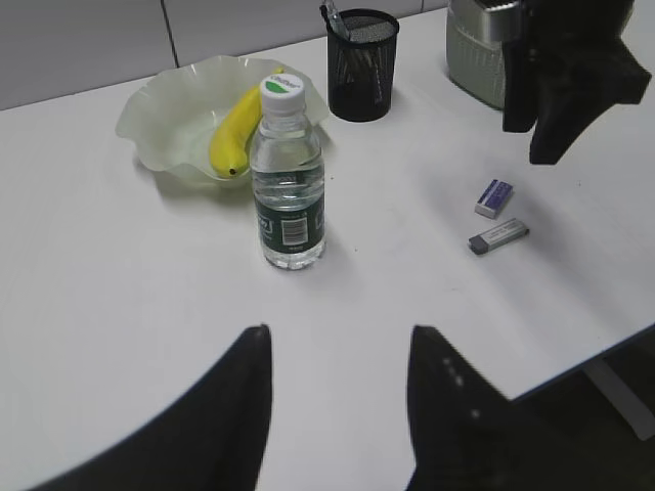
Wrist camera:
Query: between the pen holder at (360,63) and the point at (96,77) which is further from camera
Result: The point at (96,77).
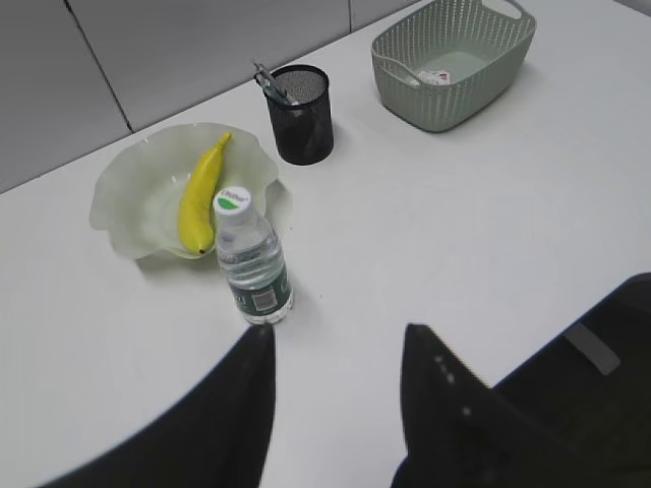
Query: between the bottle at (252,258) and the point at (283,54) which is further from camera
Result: The point at (283,54).
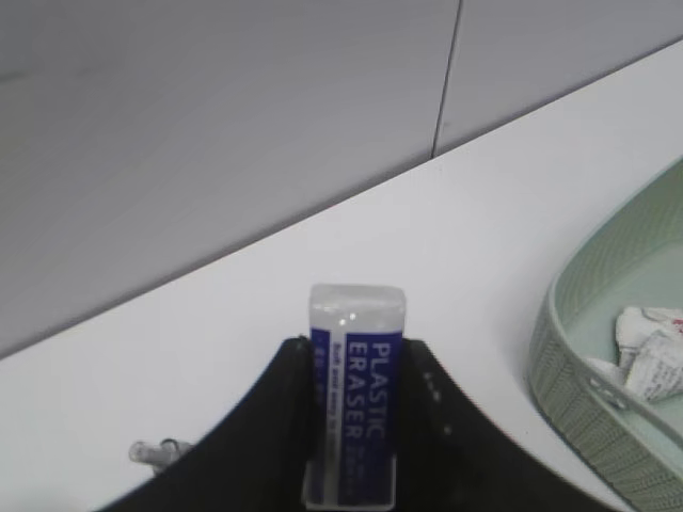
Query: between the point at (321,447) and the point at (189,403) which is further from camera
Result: The point at (189,403).
